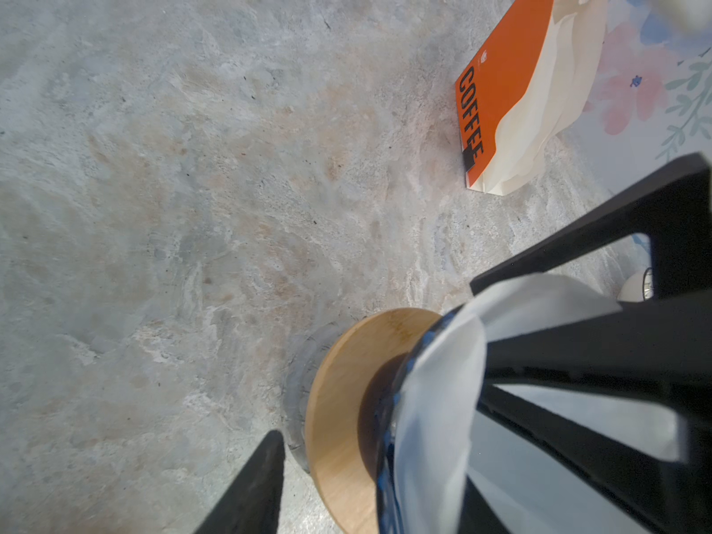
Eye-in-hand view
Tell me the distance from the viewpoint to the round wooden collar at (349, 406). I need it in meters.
The round wooden collar at (349, 406) sits about 0.128 meters away.
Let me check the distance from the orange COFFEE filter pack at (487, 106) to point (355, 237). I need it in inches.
7.3 inches
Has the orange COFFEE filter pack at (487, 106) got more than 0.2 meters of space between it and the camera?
Yes
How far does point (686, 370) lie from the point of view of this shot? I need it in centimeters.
The depth is 5.1 centimeters.
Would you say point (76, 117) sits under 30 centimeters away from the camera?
Yes
